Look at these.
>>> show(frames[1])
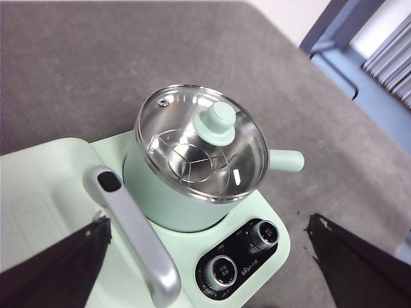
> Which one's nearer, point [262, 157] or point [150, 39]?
Point [262, 157].
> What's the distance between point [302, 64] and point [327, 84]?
9.2 centimetres.
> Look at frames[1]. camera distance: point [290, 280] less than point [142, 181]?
No.
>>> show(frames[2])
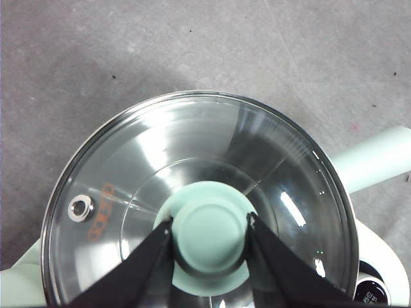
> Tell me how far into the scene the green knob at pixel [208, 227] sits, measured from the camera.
10.6 centimetres.
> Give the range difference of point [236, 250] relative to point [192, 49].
-23.2 centimetres.
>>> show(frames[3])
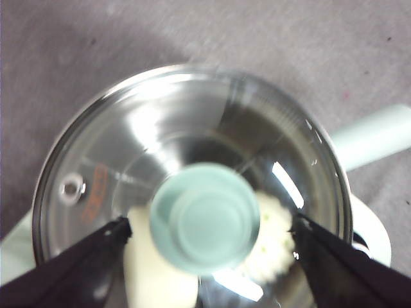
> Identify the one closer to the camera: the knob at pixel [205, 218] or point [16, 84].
The knob at pixel [205, 218].
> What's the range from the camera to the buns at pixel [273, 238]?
17.3 centimetres.
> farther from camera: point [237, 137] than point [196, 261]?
Yes.
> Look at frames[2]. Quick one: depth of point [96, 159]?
14.9 centimetres.
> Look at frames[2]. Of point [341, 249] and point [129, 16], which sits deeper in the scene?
Point [129, 16].
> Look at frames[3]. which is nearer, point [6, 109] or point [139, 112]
Point [139, 112].
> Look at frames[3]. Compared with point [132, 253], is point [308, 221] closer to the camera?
Yes.
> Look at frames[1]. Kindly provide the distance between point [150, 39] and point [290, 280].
53.9 centimetres.
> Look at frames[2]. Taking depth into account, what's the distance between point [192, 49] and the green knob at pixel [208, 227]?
27.4 centimetres.
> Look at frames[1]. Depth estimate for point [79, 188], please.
29.1 centimetres.
